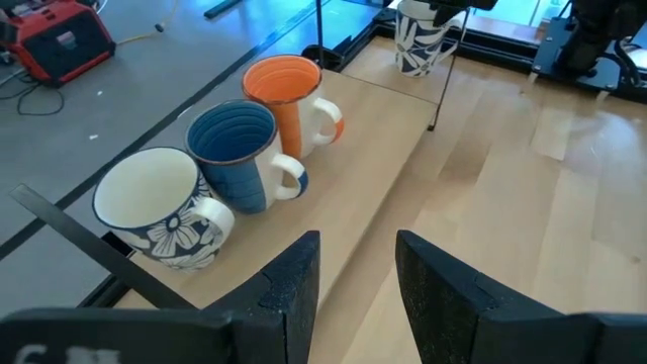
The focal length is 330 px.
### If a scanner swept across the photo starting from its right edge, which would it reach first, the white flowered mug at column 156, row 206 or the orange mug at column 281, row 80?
the orange mug

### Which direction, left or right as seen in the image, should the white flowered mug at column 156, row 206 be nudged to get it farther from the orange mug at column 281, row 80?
left

